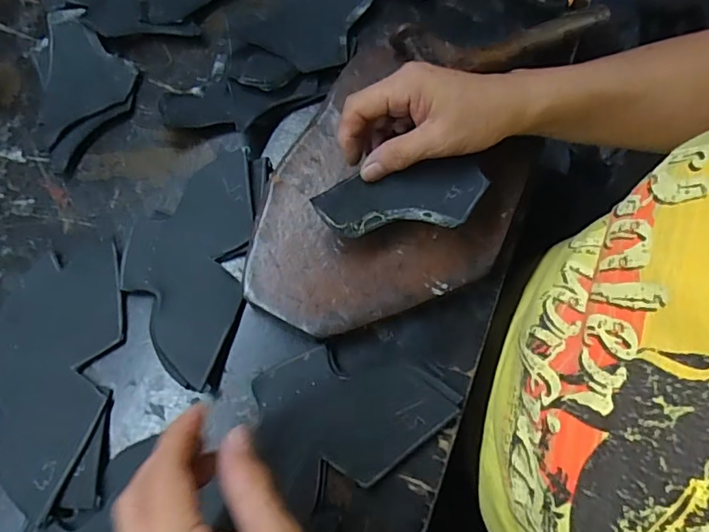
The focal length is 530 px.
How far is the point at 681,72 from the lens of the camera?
0.345 meters

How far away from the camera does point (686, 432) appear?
0.208 metres

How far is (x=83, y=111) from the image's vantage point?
17.61 inches

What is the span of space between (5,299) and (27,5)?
305mm

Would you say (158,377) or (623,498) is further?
(158,377)

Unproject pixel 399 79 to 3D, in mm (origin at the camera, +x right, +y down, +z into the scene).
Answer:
(30, -125, 343)

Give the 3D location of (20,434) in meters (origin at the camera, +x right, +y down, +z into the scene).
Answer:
(-0.215, 0.106, 0.360)

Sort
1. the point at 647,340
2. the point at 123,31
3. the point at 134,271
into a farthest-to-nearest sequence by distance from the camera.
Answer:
the point at 123,31 → the point at 134,271 → the point at 647,340

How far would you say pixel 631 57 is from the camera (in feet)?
1.189

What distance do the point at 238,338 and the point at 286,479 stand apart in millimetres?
97

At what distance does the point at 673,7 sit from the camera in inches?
51.63

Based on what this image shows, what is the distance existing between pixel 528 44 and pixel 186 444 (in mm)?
378

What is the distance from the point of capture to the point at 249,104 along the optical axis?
1.396 ft

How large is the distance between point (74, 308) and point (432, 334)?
9.99 inches

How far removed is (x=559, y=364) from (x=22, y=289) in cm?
36.9

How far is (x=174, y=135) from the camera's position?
1.445 ft

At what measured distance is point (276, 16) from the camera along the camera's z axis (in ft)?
1.548

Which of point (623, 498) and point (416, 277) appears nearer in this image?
point (623, 498)

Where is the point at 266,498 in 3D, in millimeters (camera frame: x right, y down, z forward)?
(-41, 106, 262)

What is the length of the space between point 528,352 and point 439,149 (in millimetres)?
138

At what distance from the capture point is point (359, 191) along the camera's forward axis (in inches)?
14.61

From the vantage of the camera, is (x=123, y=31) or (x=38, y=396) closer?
(x=38, y=396)

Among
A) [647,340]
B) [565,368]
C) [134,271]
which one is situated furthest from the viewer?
[134,271]
